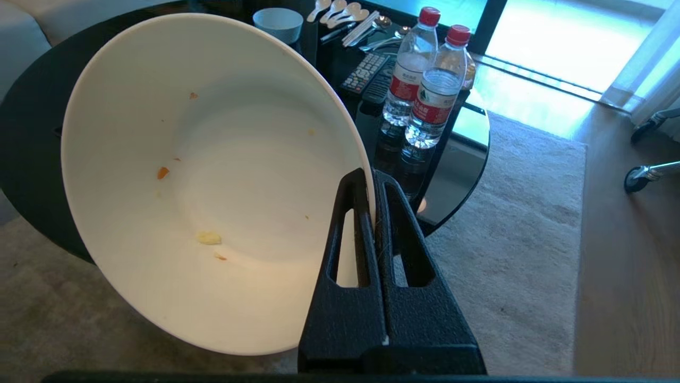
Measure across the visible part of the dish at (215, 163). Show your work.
Real size ~ 12.0 cm
Endpoints: (130, 304), (287, 47)
Apparent size = sqrt((287 - 130)**2 + (304 - 47)**2) = 301 px
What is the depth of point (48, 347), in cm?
75.5
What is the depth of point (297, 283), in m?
0.164
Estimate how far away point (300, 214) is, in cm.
16.9
